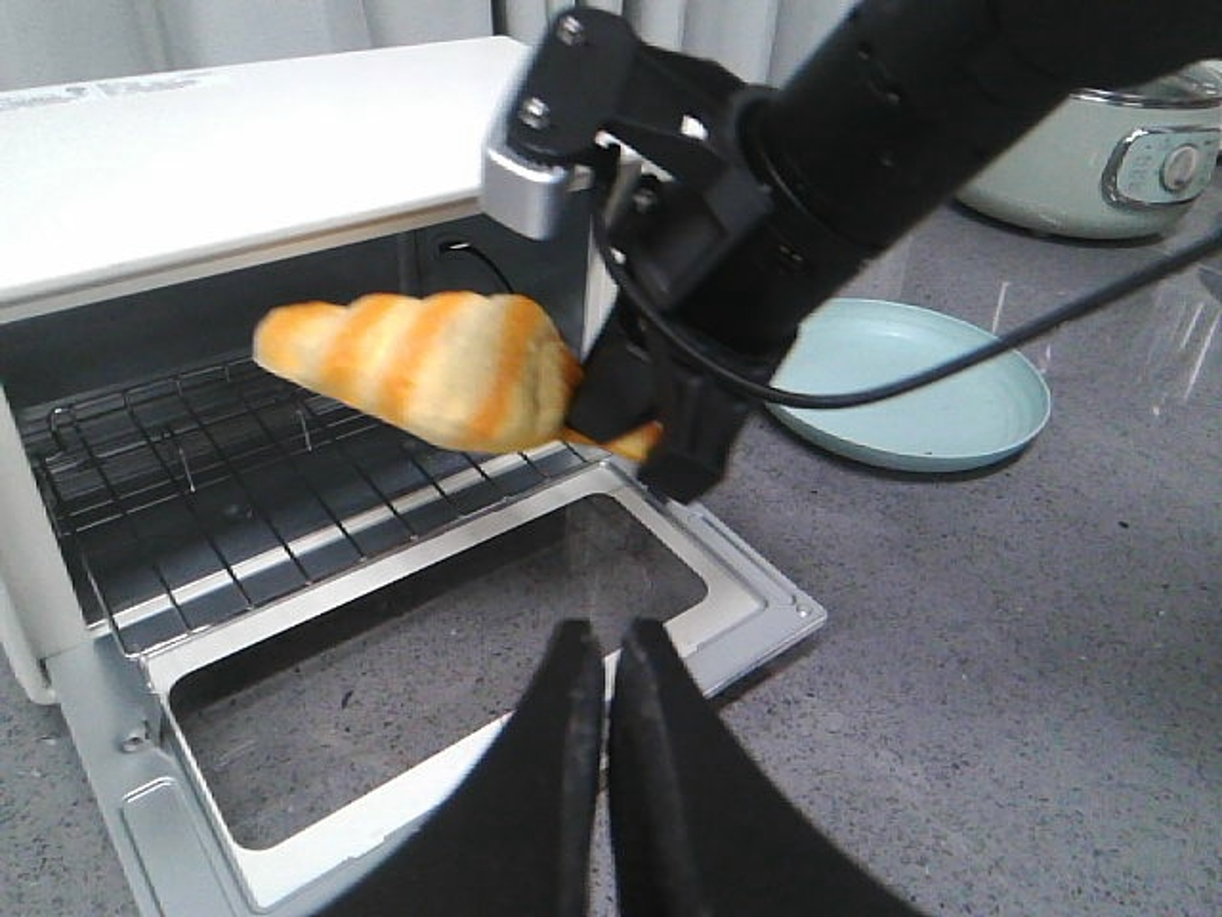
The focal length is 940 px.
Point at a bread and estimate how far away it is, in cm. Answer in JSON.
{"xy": [468, 371], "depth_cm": 32.9}
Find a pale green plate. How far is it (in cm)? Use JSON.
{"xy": [974, 419], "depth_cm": 62.2}
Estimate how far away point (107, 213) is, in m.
0.331
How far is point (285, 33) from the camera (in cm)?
60.2
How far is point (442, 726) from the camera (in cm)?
40.4
